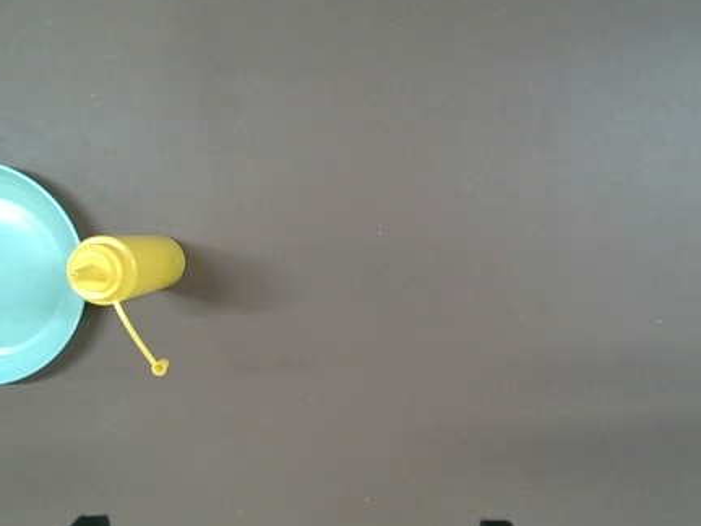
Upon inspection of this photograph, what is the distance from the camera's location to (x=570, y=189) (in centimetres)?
56.2

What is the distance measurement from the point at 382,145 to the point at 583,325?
0.799 feet

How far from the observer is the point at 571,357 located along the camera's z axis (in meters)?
0.572

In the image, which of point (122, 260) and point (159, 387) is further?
point (159, 387)

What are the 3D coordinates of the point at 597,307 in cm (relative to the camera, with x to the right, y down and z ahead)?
(22.4, 4.1, 56.9)

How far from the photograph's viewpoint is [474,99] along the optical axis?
1.828ft

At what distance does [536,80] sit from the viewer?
557 mm

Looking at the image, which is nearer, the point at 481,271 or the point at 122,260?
the point at 122,260

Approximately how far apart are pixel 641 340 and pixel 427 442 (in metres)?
0.217

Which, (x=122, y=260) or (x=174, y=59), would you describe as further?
(x=174, y=59)

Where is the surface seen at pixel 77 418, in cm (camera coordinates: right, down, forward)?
(-25.6, 14.5, 57.3)

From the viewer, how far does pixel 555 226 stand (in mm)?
564

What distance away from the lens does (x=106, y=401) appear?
1.876 feet

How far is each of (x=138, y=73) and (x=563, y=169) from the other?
0.381 meters

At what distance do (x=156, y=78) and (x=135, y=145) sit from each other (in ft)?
0.198

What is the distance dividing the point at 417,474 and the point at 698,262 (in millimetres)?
320

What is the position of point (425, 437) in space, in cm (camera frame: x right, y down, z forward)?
(7.0, 16.2, 57.5)

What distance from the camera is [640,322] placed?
1.870 feet

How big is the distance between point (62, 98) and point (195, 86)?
11.8cm

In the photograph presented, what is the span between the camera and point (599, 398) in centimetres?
57.4

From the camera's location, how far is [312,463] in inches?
22.68
